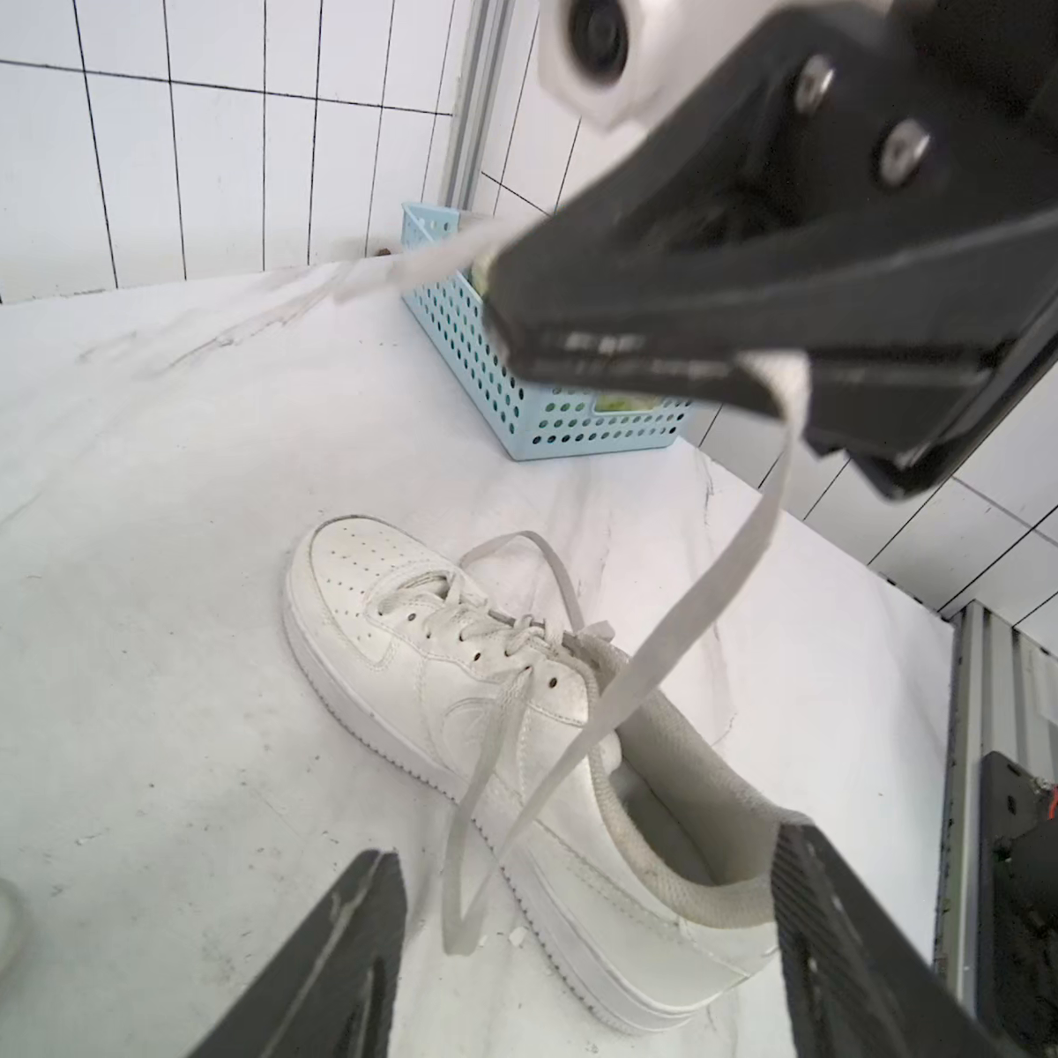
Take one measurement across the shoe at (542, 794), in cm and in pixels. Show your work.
Actual size ≈ 25.6 cm
Edge pixels: (302, 539), (727, 991)
Apparent size = √((727 - 302)² + (991 - 539)²) = 620 px
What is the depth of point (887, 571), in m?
0.616
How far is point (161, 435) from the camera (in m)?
0.369
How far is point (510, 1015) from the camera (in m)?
0.237
